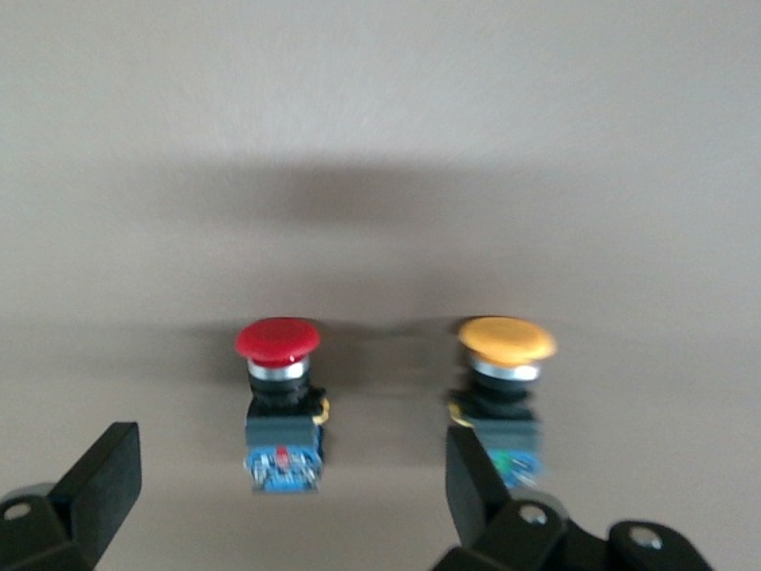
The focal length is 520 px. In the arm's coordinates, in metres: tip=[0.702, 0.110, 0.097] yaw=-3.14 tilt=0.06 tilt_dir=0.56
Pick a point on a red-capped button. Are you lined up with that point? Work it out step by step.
Red-capped button: pixel (277, 340)
Going straight down, the gripper lands at: (316, 349)
Error right in the image ≈ -0.018 m
Error up in the image ≈ 0.005 m
Image right, in the arm's axes = (cos(yaw), sin(yaw)) = (cos(-3.14), sin(-3.14)) = (-1.000, -0.002)
Image up, in the arm's axes = (-sin(yaw), cos(yaw)) = (0.002, -1.000)
Move = error right × image right + error up × image up = -0.018 × (-1.000, -0.002) + 0.005 × (0.002, -1.000) = (0.018, -0.005) m
Goal = tip + move = (0.702, 0.110) + (0.018, -0.005) = (0.720, 0.105) m
Distance to move = √(0.018² + (-0.005)²) = 0.019 m
Lined up (within 0.02 m)? 0.019 < 0.02, so yes
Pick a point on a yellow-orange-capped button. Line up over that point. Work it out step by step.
Yellow-orange-capped button: pixel (508, 343)
Going straight down, the gripper lands at: (316, 349)
Error right in the image ≈ 0.088 m
Error up in the image ≈ 0.005 m
Image right, in the arm's axes = (cos(yaw), sin(yaw)) = (cos(-3.14), sin(-3.14)) = (-1.000, -0.002)
Image up, in the arm's axes = (-sin(yaw), cos(yaw)) = (0.002, -1.000)
Move = error right × image right + error up × image up = 0.088 × (-1.000, -0.002) + 0.005 × (0.002, -1.000) = (-0.088, -0.005) m
Goal = tip + move = (0.702, 0.110) + (-0.088, -0.005) = (0.614, 0.105) m
Distance to move = √((-0.088)² + (-0.005)²) = 0.088 m
Already lined up (within 0.02 m)? 0.088 ≥ 0.02, so no
